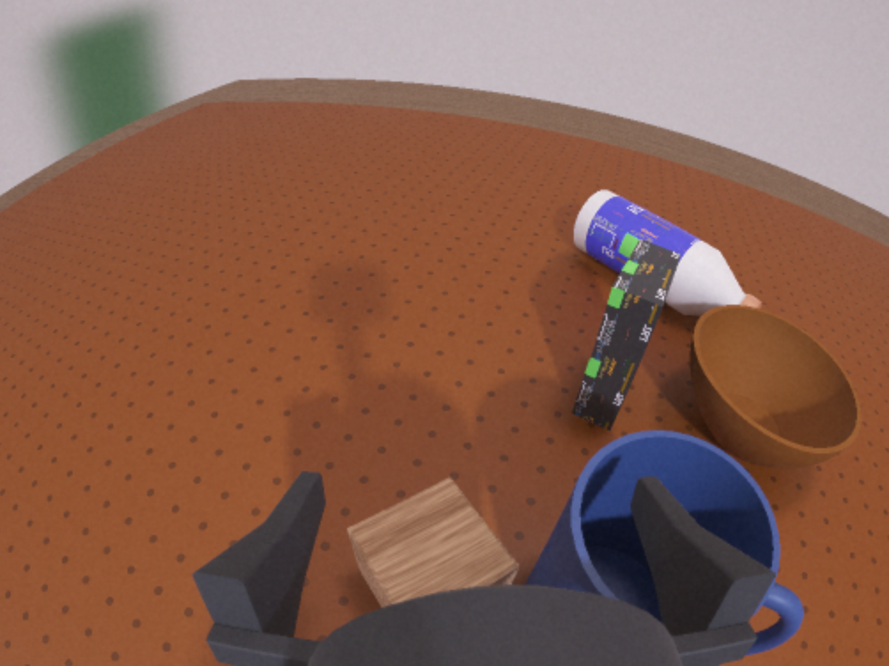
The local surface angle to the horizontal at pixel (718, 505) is 90 deg.
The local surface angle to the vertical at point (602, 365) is 0 deg.
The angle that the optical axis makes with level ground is 41 deg.
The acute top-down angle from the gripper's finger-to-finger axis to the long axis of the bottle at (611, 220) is 50 deg.
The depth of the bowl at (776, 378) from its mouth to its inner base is 2.2 inches.
